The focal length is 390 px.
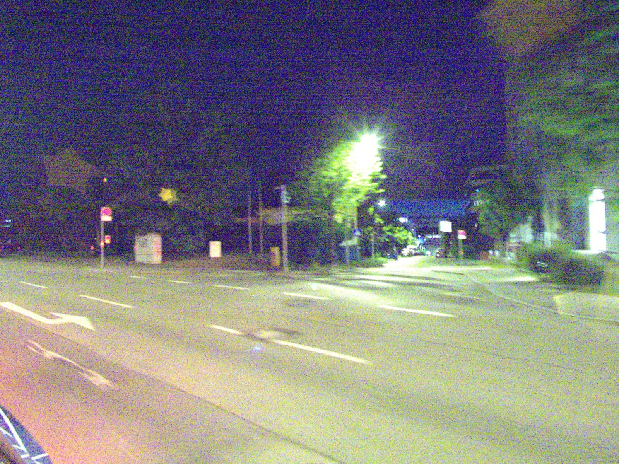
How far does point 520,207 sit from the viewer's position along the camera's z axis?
2590 centimetres

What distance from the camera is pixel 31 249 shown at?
1814 inches

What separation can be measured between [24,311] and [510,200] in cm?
2568

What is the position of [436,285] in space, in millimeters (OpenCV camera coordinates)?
(3995, 1639, 12098)

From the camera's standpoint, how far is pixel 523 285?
11.2 m

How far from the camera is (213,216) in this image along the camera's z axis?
23.2 meters

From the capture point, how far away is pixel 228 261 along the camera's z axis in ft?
74.5

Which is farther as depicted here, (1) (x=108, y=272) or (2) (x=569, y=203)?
(2) (x=569, y=203)

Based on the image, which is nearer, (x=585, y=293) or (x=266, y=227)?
(x=585, y=293)

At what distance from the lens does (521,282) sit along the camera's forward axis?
12.1m

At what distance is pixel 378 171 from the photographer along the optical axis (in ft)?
78.2

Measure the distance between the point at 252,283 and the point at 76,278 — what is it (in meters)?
7.99

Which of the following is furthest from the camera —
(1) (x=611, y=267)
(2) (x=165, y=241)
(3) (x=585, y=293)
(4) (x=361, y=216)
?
(4) (x=361, y=216)

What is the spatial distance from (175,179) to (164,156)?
134 cm

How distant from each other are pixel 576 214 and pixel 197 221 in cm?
2402

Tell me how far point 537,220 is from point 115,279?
3380 cm

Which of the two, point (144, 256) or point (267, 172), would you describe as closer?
point (144, 256)

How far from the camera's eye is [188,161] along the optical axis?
74.1 ft

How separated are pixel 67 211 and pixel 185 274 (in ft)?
60.6

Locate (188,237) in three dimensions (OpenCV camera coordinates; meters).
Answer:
(-7.09, 0.30, 22.81)

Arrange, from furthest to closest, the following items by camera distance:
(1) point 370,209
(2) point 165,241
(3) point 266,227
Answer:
(1) point 370,209, (3) point 266,227, (2) point 165,241

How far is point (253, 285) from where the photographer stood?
36.9ft

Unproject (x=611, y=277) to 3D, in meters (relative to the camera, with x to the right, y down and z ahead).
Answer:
(7.62, 1.10, 9.63)
